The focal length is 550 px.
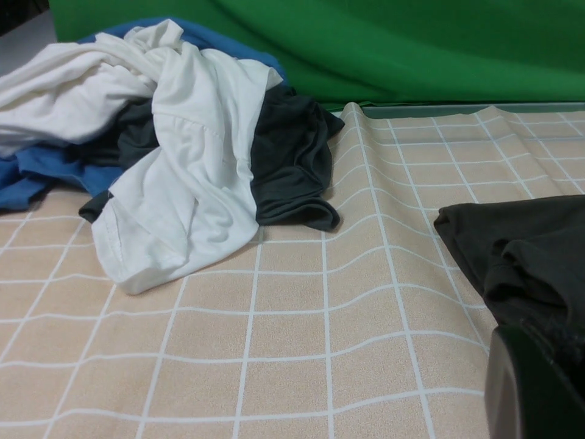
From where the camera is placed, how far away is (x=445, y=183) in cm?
47.2

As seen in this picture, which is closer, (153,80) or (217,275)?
(217,275)

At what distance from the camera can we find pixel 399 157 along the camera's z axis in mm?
516

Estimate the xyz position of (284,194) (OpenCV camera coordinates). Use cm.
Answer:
(-0.6, -2.0, 45.1)

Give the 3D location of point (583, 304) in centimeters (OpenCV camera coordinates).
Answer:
(14.9, 4.4, 27.5)

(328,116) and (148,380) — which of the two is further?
(328,116)

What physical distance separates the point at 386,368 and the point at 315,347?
1.70 inches

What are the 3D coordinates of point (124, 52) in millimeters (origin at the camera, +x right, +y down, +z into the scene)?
(-147, -147, 499)

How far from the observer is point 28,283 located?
38.6cm

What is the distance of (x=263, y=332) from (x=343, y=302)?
0.06m

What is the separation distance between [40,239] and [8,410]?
16.3 centimetres

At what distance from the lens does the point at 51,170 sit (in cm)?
48.2

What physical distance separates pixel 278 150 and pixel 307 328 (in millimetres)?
203

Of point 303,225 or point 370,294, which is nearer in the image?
point 370,294

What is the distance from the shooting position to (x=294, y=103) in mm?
510

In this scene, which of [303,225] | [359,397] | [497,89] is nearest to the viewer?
[359,397]

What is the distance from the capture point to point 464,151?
0.52 m

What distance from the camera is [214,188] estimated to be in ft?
1.38

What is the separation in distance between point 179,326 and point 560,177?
0.34 m

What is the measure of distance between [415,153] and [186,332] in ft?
0.95

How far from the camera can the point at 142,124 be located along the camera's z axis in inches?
19.19

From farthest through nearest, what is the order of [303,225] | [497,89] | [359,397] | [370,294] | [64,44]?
[497,89]
[64,44]
[303,225]
[370,294]
[359,397]

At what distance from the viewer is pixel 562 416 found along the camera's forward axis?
0.08 meters
